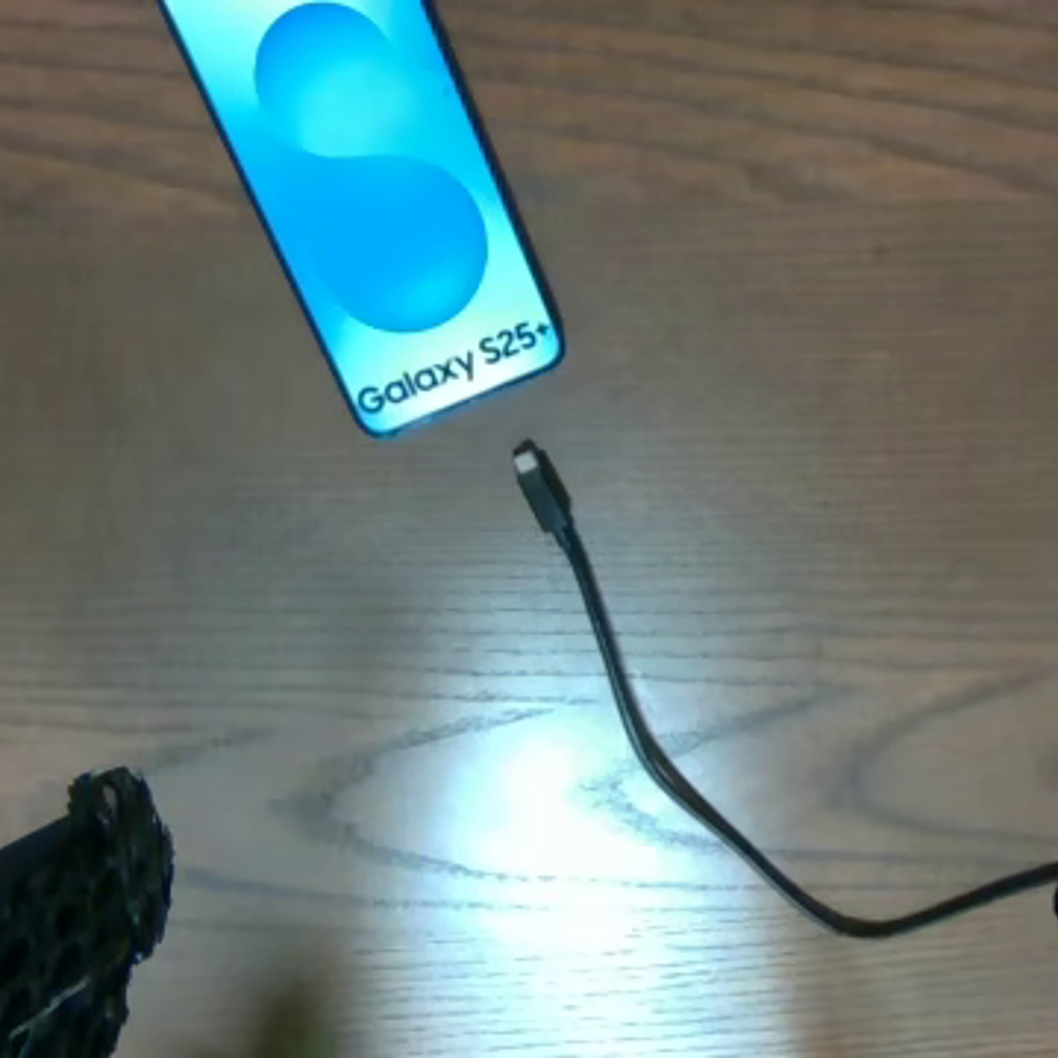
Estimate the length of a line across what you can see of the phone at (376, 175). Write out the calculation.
Physical size ≈ 7.5 cm
Opposite edges: (264, 227), (480, 127)
Size in pixels = √((480 - 264)² + (227 - 127)²) = 238 px
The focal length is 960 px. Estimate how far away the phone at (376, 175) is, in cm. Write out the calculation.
Distance from the camera = focal length × physical size / size in pixels = 960 × 7.5 / 238 = 30.3 cm
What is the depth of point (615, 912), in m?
0.38
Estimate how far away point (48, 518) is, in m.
0.32
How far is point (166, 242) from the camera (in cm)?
30.3
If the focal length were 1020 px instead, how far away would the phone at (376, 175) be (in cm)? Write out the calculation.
Distance from the camera = focal length × physical size / size in pixels = 1020 × 7.5 / 238 = 32.1 cm
